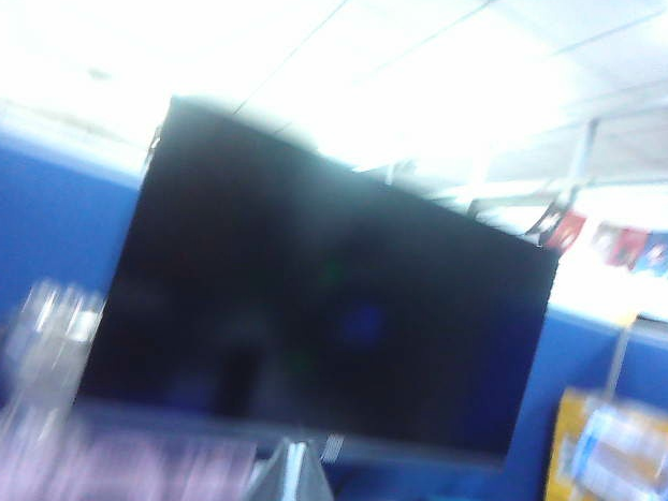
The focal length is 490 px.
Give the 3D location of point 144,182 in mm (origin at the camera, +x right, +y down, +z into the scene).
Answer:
(-201, -72, 524)

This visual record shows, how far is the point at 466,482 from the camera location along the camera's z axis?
2.934ft

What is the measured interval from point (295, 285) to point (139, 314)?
180 millimetres

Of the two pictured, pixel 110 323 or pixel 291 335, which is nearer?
pixel 110 323

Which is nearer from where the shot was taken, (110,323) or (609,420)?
(110,323)

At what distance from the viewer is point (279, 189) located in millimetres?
585

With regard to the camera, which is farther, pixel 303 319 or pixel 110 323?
pixel 303 319

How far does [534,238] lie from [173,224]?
556mm

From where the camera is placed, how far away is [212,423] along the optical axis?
0.575 metres

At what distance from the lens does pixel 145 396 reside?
1.782 feet

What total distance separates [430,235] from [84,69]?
3261 mm

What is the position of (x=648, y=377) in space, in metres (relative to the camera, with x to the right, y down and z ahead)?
(0.615, 0.248, 0.945)

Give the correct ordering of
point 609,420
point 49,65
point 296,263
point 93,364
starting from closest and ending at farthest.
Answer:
point 93,364, point 296,263, point 609,420, point 49,65

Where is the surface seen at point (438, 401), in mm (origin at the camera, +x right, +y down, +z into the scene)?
(155, 224, 719)

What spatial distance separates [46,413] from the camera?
0.553m

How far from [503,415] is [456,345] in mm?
163

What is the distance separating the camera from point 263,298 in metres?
0.590

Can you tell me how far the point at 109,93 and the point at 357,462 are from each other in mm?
3198

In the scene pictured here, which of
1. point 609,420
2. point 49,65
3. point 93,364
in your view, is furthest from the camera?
point 49,65

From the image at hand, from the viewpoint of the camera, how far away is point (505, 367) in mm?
768

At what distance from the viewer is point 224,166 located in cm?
55.7

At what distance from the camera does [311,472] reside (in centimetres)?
8.4

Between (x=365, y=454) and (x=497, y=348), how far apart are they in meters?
0.263
